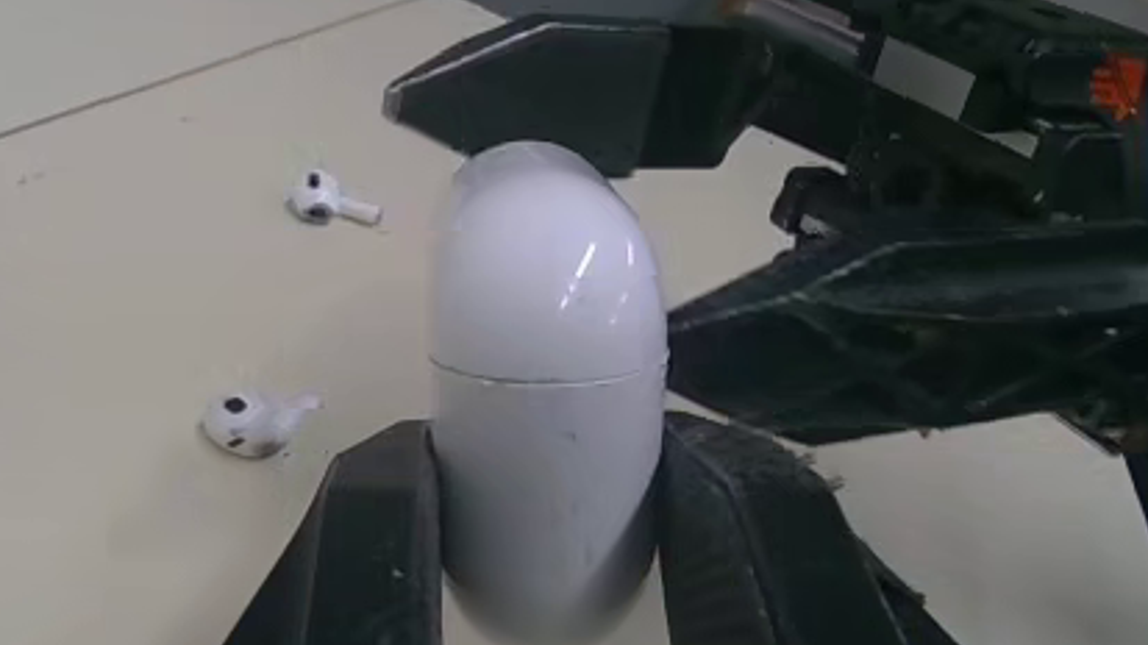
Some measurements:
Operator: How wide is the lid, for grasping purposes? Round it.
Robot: approximately 2 centimeters
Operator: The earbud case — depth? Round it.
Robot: approximately 8 centimeters
